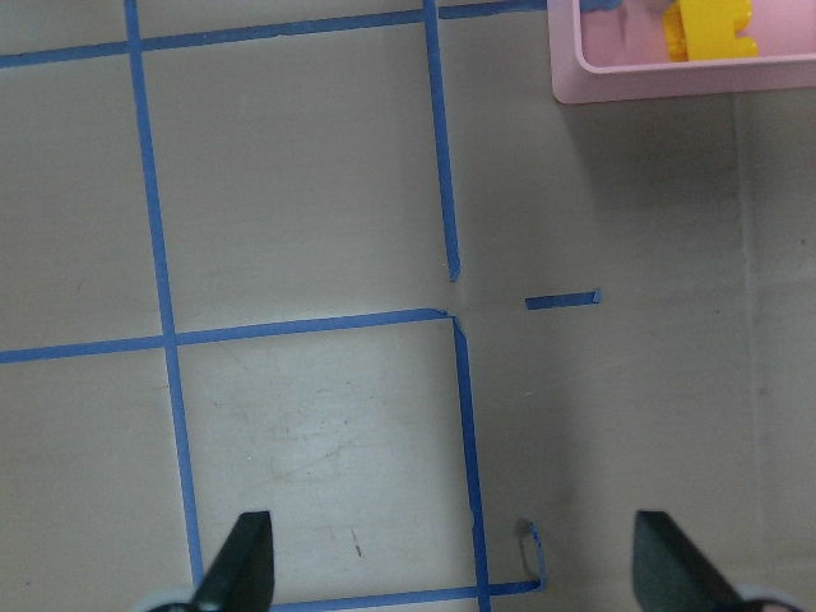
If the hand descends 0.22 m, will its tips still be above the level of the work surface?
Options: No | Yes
Yes

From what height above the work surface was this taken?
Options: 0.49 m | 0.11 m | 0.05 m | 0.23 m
0.49 m

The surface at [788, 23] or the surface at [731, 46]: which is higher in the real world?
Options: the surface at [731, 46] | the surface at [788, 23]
the surface at [731, 46]

